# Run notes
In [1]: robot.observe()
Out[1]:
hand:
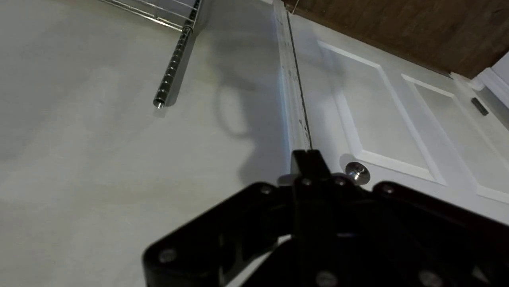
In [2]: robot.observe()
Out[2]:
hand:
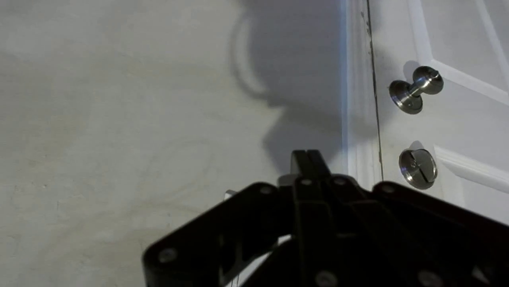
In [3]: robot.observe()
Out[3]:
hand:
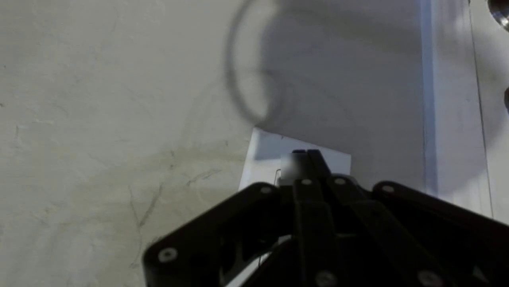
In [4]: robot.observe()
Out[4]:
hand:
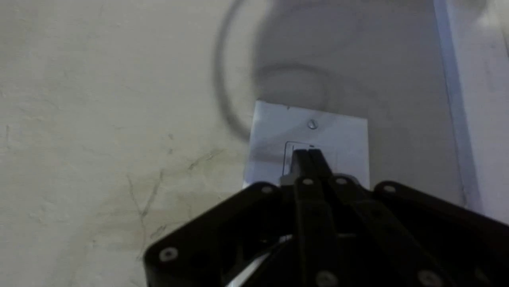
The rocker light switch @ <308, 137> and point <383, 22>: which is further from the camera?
point <383, 22>
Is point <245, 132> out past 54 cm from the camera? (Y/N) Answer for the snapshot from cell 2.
N
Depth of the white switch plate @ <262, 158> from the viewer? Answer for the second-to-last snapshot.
21.2 cm
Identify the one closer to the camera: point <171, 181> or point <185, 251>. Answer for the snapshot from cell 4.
point <185, 251>
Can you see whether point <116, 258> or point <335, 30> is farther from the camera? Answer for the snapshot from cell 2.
point <335, 30>
